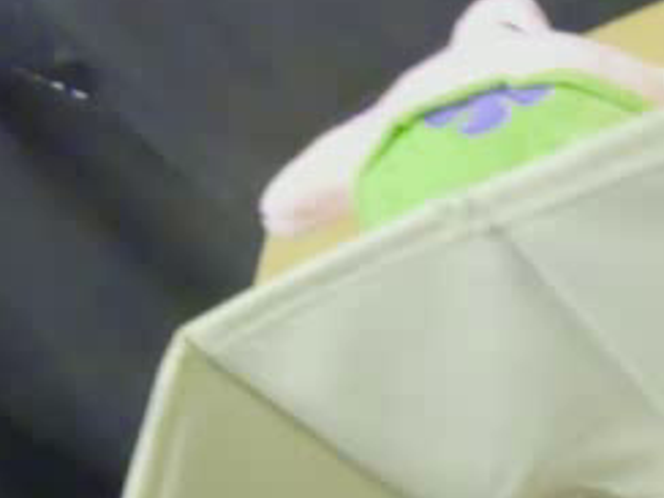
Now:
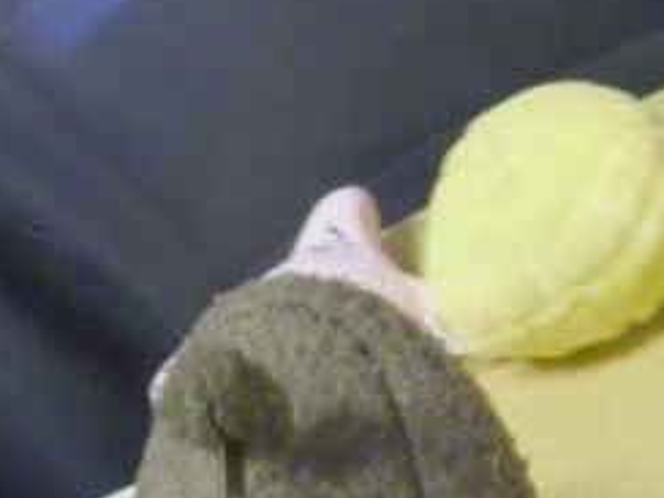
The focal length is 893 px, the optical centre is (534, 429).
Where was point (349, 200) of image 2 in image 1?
[513, 1]
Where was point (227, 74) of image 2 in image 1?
out of view
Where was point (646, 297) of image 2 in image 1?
out of view
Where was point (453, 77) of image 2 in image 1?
out of view
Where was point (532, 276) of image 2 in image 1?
out of view
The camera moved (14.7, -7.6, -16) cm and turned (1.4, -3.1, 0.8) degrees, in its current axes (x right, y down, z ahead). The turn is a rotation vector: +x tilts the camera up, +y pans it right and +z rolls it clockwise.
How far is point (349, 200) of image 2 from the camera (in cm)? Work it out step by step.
In image 1: (513, 1)
Lens distortion: too large to triangulate
Depth by eye ≈ 62.5 cm
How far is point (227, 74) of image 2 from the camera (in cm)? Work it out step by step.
In image 1: out of view, so can't triangulate
Depth by eye ≈ 66.6 cm
